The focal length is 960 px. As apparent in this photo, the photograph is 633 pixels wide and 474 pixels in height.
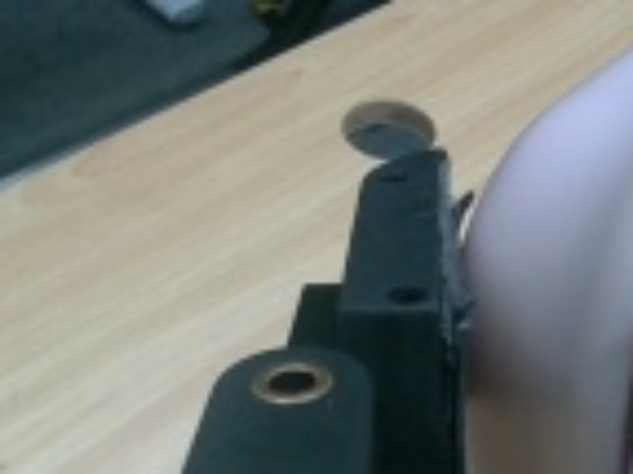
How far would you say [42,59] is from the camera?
1645 millimetres

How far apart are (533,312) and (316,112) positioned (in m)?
0.434

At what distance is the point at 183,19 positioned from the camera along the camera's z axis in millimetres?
1691

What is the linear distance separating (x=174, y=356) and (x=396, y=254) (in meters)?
0.324

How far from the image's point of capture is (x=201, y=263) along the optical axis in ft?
1.449

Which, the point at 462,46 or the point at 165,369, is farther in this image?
the point at 462,46

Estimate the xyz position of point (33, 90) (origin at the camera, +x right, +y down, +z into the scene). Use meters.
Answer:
(-0.434, -0.228, 1.592)

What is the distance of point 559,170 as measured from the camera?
0.311 ft

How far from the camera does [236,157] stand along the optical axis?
1.616 ft

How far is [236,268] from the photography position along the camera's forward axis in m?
0.441

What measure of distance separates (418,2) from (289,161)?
0.171 m

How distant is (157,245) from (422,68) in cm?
19.5

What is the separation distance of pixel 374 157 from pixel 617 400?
41.3 cm

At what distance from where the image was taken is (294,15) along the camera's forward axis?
1564 mm

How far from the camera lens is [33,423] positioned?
1.259 feet

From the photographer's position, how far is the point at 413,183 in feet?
0.362

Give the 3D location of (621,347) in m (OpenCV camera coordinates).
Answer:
(0.029, 0.010, 0.087)

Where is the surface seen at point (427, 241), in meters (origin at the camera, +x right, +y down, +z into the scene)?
(0.011, 0.000, 0.094)
